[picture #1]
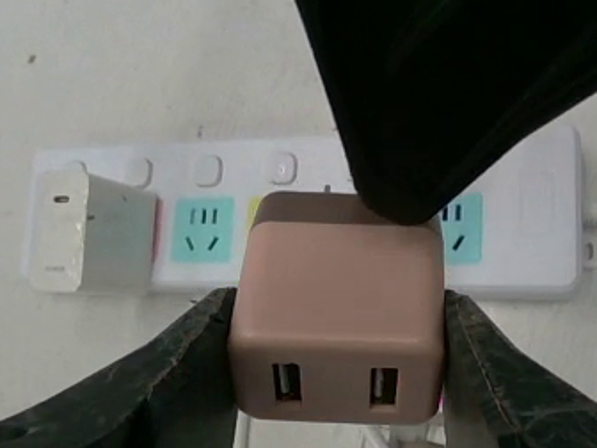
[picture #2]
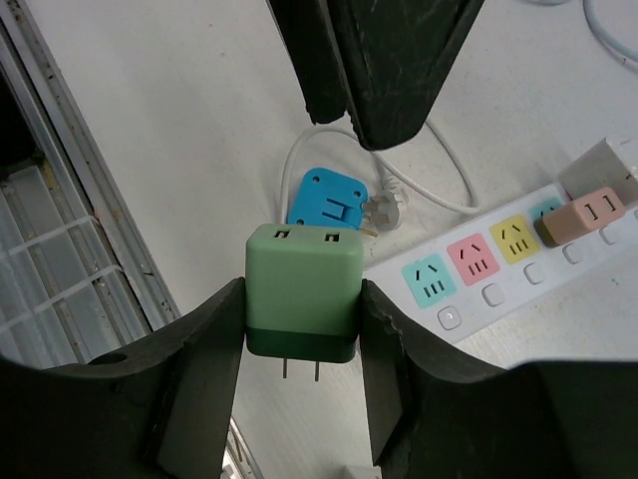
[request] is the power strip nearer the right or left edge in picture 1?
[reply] right
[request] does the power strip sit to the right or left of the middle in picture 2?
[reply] right
